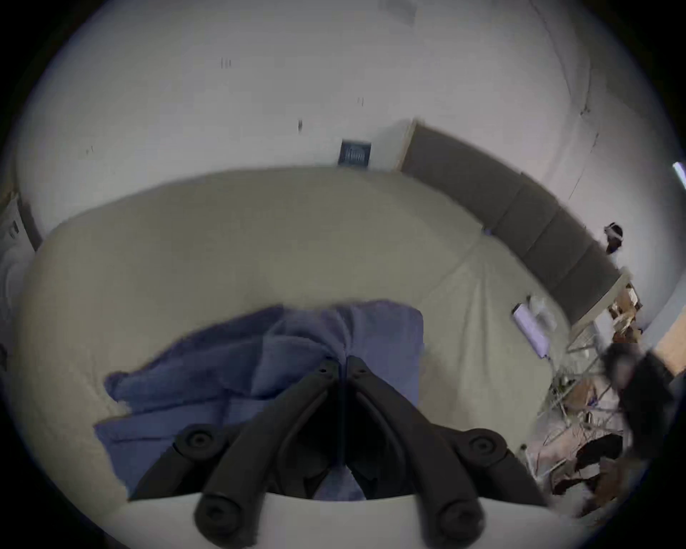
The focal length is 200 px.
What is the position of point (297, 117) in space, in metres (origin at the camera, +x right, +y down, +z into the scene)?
(-0.198, -0.676, 0.684)

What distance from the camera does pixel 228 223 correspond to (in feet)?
1.311

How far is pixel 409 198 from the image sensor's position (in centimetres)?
67.5

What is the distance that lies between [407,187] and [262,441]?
34.16 inches

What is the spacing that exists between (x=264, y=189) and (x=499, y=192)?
81.3cm

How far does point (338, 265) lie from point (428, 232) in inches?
12.32

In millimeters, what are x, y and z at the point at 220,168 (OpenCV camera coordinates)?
(-523, -453, 682)

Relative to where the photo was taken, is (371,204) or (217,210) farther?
(371,204)

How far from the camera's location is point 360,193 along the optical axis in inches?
24.78

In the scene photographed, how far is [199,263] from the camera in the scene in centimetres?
30.5

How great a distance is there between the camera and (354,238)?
445 mm

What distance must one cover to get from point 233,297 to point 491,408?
46.7 cm

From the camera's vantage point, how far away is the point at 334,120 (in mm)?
763

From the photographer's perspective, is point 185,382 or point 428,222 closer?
point 185,382

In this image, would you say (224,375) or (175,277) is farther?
(175,277)

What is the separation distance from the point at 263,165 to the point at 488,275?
929 mm

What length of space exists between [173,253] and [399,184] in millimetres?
804

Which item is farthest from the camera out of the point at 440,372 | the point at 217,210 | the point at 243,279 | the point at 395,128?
the point at 395,128

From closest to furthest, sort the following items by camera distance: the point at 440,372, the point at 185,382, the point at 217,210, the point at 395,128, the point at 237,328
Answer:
the point at 185,382
the point at 237,328
the point at 440,372
the point at 217,210
the point at 395,128

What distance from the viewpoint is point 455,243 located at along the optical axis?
1.716ft

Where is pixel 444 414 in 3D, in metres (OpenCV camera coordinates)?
(0.146, 0.202, 0.226)

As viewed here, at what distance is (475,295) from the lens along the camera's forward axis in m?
0.405

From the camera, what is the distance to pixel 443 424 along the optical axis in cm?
21.5
